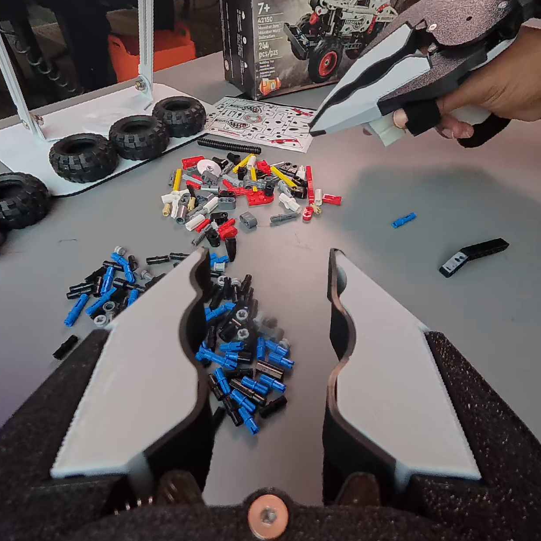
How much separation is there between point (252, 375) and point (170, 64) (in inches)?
86.35

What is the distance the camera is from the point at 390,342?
0.290 ft

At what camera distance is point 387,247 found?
0.28 metres

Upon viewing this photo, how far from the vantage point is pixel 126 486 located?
0.06 meters

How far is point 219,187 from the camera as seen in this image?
0.34 metres

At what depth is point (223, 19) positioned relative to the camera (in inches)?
17.83

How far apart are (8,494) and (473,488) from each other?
7.7 cm

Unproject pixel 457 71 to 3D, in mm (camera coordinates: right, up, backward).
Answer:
(127, 133, -246)

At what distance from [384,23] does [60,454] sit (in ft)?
1.89

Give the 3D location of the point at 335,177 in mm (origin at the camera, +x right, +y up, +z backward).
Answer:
(63, 88, -347)

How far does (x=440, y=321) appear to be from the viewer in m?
0.23

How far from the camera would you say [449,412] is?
0.07 meters

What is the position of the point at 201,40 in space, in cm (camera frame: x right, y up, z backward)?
(-47.7, 158.9, -257.0)

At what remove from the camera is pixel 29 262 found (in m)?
0.27

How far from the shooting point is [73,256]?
0.27 meters

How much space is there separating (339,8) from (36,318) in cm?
46.2
